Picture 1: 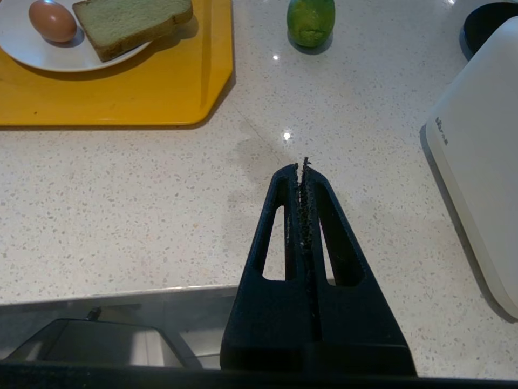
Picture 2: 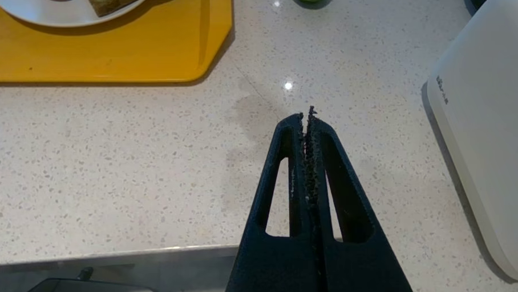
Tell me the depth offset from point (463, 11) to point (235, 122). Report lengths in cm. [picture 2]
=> -11.5 cm
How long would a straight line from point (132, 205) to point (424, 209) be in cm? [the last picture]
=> 27.7 cm
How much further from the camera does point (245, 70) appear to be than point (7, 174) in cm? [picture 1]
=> 9.3 cm
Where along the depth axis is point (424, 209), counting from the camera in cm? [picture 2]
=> 35.6 cm
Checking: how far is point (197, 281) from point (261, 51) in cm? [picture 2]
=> 26.3 cm
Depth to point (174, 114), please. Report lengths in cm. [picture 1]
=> 39.4 cm
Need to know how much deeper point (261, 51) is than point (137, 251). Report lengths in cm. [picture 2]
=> 11.9 cm
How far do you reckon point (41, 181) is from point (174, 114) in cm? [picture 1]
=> 15.0 cm
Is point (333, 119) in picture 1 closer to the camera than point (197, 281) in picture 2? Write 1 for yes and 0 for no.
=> 0
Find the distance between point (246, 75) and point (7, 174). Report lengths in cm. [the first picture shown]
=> 28.1 cm
